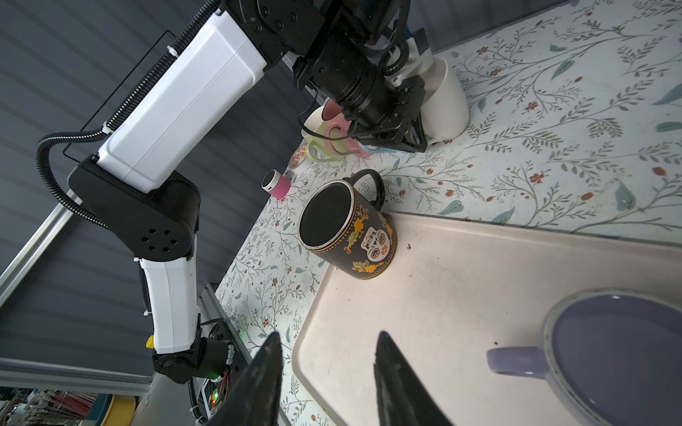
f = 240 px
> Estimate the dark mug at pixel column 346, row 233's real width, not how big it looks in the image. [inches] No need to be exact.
5 in
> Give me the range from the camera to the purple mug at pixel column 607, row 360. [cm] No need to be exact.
13 cm
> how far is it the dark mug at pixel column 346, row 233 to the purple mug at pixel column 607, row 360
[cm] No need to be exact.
21 cm
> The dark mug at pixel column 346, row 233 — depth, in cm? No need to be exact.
29 cm
